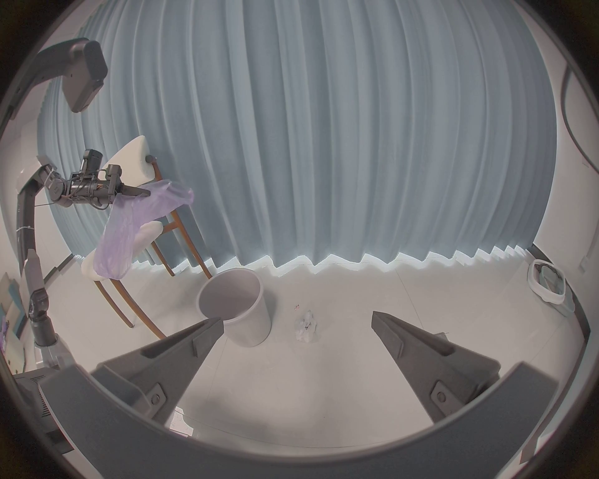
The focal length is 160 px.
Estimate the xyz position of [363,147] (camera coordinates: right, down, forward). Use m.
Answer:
(0.242, -0.345, 0.530)

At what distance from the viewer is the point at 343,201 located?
669 mm

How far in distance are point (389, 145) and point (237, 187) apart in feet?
2.168

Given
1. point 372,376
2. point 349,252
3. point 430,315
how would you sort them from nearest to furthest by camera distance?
point 372,376 → point 430,315 → point 349,252

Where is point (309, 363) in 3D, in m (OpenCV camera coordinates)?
(0.032, 0.397, 0.441)

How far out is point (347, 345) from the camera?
49.0 centimetres

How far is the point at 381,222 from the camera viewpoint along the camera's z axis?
699 millimetres

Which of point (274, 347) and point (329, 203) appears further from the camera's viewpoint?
point (329, 203)

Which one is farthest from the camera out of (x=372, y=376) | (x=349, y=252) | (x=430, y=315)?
(x=349, y=252)

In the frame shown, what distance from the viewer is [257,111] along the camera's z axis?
49.2 centimetres

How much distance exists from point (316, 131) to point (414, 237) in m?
0.693

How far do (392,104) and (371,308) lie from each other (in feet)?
2.608

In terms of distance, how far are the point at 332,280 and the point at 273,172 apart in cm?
56.0

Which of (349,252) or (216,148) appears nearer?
(216,148)

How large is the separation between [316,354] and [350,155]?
2.349 ft

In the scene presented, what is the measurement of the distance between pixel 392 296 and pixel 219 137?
1.003 meters

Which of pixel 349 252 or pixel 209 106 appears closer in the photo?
pixel 209 106

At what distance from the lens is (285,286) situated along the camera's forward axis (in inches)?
29.30

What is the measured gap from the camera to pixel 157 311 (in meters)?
0.581

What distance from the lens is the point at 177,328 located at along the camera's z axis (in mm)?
531

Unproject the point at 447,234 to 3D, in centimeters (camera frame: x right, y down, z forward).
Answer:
(82.3, -3.3, 70.2)

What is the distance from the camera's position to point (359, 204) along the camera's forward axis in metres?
0.669

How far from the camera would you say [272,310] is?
63.4cm
